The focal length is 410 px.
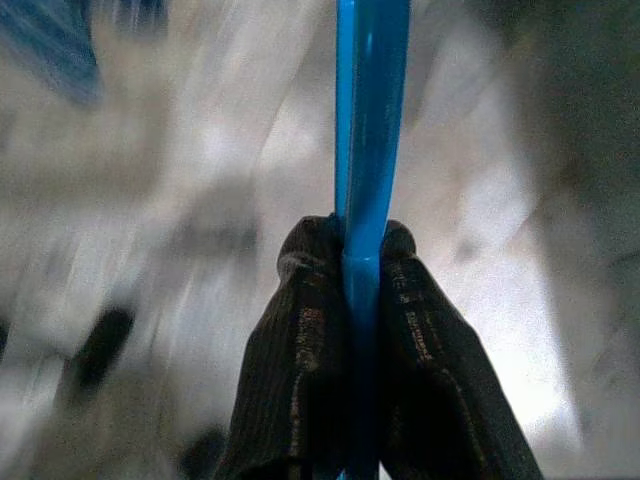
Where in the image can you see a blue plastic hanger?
[369,131]

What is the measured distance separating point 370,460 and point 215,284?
72.1cm

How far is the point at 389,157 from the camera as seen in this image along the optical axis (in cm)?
6.6

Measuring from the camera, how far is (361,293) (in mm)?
71

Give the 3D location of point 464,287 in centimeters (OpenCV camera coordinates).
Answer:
(27.8, 9.9, 77.8)

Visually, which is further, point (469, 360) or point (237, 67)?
point (237, 67)

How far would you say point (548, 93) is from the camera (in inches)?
34.20

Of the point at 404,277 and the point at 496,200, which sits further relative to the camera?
the point at 496,200

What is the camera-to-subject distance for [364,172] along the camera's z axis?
6.7 centimetres

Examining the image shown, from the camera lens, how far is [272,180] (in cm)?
82.9

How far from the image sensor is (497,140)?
0.889 m

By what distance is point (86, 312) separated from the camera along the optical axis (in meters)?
0.749

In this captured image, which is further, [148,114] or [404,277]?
[148,114]

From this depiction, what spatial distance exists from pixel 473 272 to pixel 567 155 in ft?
1.071

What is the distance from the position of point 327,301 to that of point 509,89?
3.328ft

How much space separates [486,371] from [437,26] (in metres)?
1.069

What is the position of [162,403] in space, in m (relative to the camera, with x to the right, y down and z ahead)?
(-0.272, 0.291, 0.704)

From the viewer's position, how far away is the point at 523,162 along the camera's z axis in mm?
880
